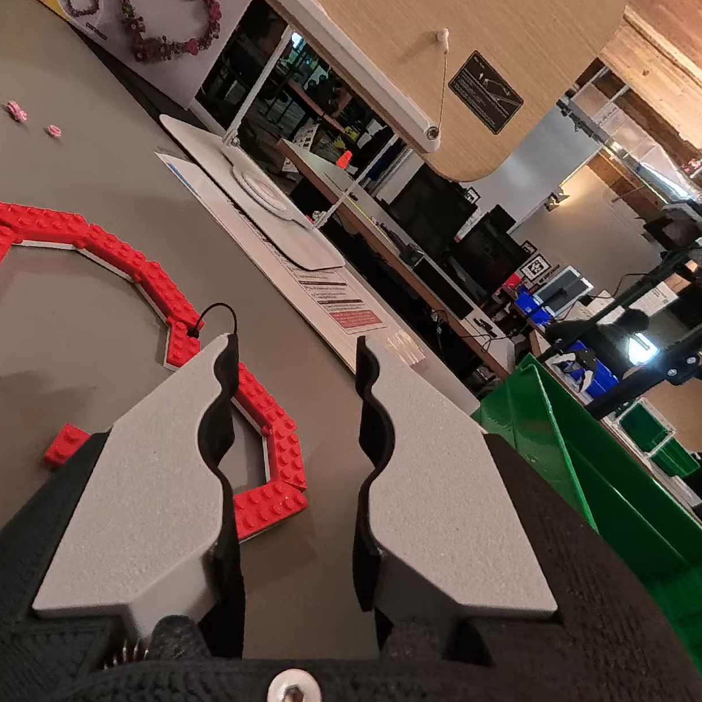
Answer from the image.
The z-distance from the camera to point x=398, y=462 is 0.09 meters.
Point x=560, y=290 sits 3.46 meters from the camera.
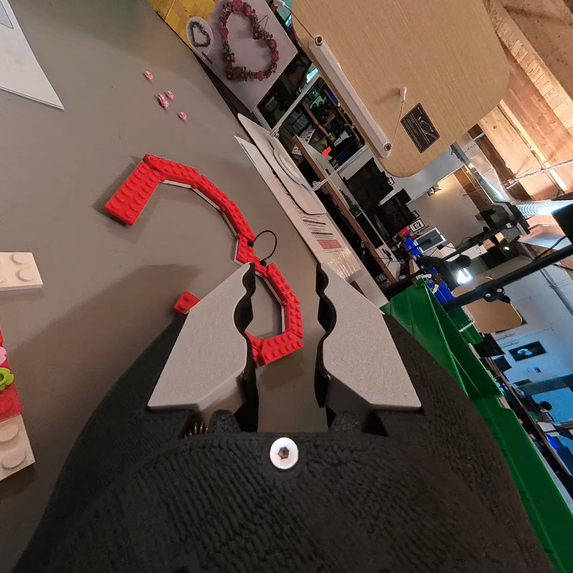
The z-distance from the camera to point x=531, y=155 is 4.66 meters.
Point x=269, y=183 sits 0.38 meters from the camera.
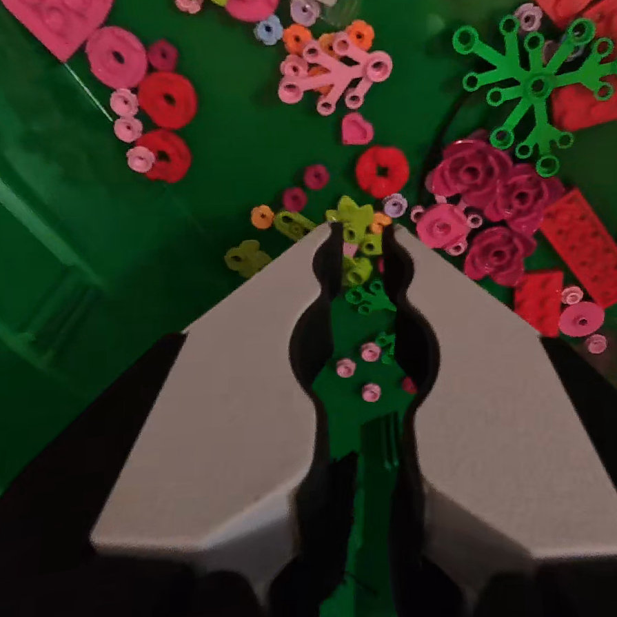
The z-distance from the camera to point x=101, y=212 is 0.15 meters.
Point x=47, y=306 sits 0.13 meters from the camera.
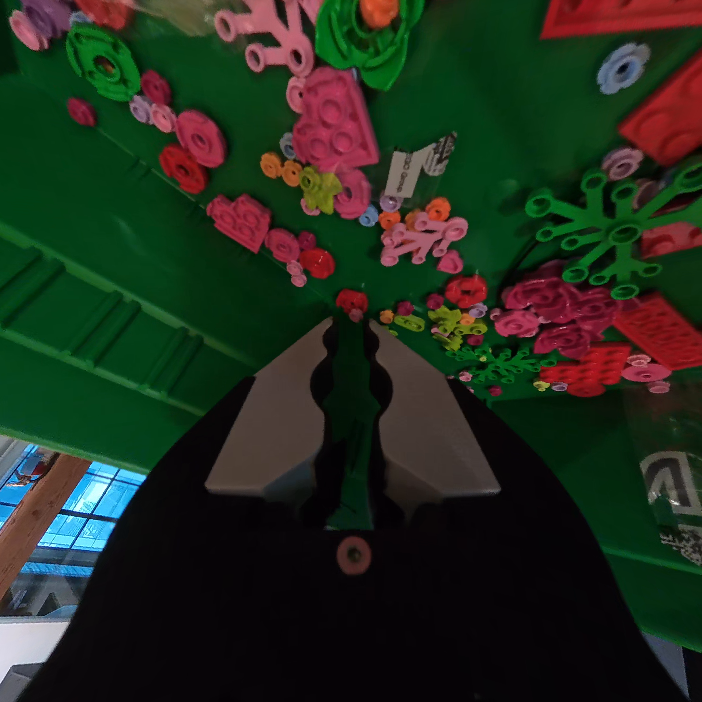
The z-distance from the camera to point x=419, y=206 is 0.10 meters.
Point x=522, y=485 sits 0.06 meters from the camera.
